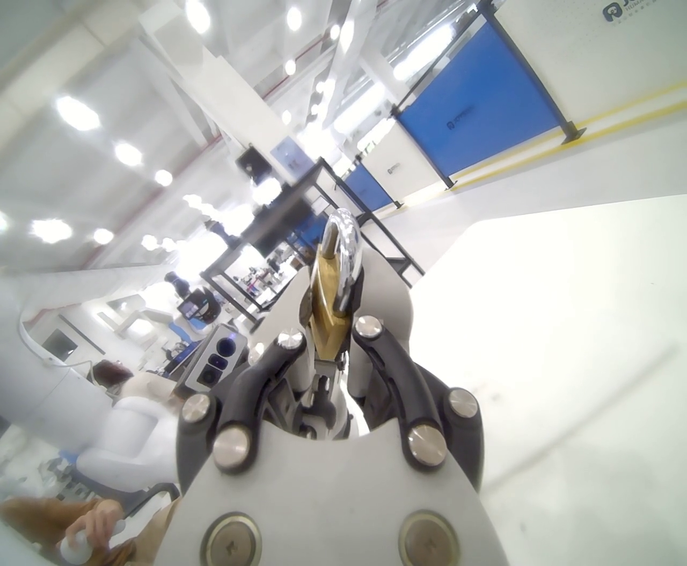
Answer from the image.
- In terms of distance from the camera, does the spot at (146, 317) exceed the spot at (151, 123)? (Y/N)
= Y
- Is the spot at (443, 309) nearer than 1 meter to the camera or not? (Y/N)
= Y
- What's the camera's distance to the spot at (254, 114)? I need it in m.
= 2.63
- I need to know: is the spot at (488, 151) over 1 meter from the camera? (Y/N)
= Y
